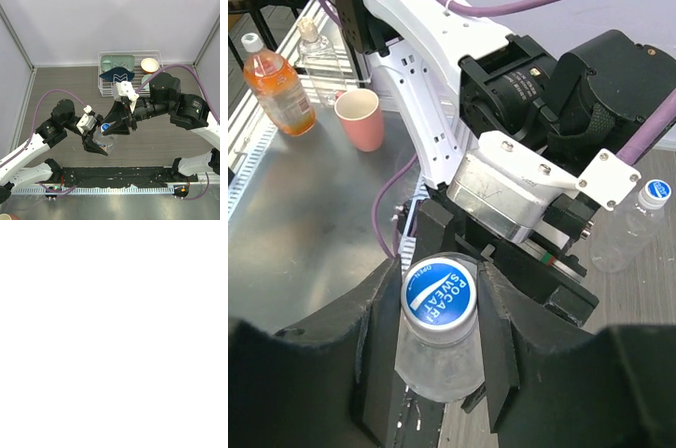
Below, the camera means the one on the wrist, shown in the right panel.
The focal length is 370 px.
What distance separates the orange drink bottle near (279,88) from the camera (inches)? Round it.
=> 26 inches
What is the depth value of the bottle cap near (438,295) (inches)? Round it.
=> 5 inches
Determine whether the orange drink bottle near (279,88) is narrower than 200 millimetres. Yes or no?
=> yes
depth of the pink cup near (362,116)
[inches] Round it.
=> 28 inches
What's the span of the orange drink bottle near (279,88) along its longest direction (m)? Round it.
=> 0.20 metres
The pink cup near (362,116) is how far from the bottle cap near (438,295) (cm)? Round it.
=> 66 centimetres
